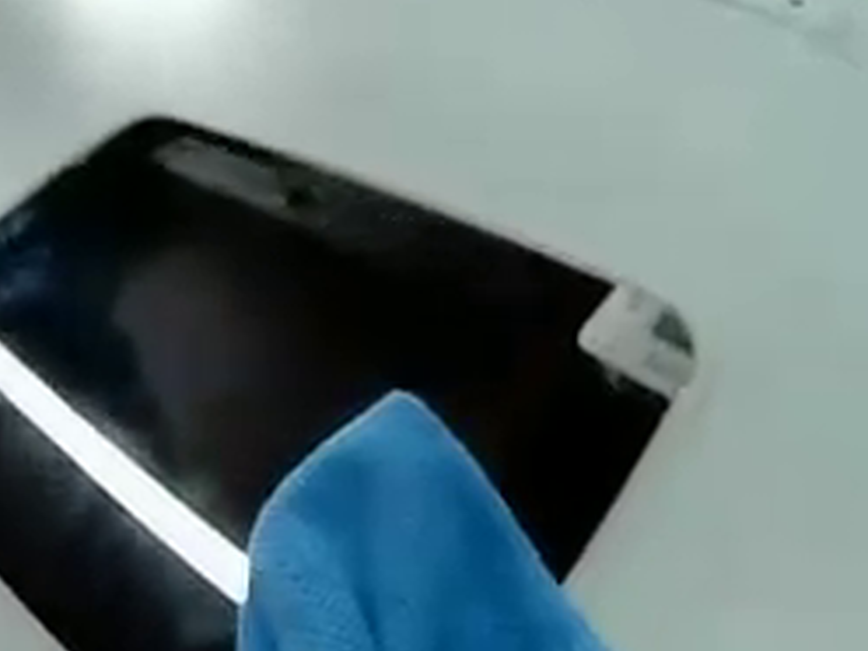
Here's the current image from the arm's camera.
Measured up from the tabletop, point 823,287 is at 0.0 cm.
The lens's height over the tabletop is 14.5 cm.
